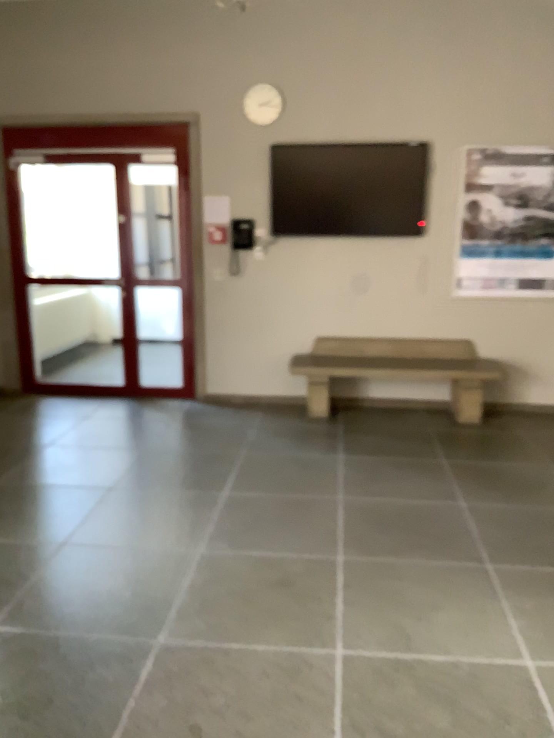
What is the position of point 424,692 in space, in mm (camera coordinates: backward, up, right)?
(-2102, -1121, 502)

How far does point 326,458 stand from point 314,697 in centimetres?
222

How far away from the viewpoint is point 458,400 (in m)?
4.91

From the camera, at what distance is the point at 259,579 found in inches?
109

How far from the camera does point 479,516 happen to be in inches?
132

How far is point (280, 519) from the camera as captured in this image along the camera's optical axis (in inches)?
131

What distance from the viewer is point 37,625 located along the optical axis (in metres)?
2.45

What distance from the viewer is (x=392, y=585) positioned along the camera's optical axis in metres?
2.72

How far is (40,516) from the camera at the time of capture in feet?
11.0

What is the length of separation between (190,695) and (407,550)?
4.31 feet

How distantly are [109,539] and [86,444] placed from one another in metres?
1.48

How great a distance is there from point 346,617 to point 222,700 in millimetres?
641

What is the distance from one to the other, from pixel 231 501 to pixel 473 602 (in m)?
1.45

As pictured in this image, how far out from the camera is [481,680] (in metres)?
2.16

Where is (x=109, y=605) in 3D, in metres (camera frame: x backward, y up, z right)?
(-2.58, -1.01, -0.69)

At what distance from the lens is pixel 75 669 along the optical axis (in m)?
2.22

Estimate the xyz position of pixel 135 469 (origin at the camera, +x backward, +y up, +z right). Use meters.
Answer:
(-4.00, -0.70, -0.90)
